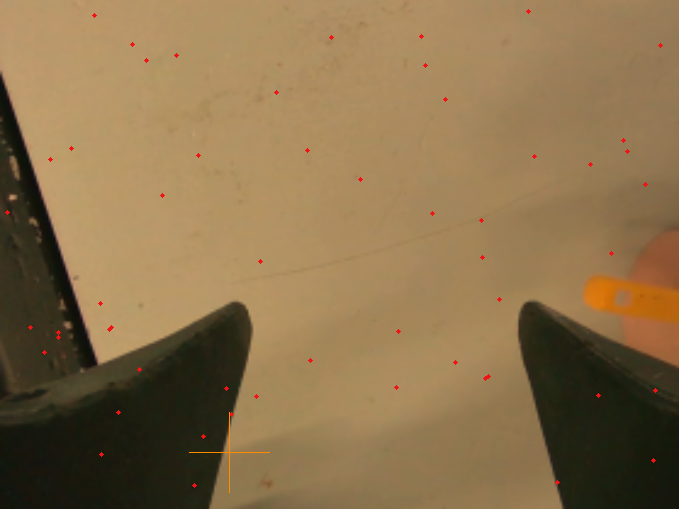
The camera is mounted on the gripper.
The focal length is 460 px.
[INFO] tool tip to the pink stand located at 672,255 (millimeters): 309
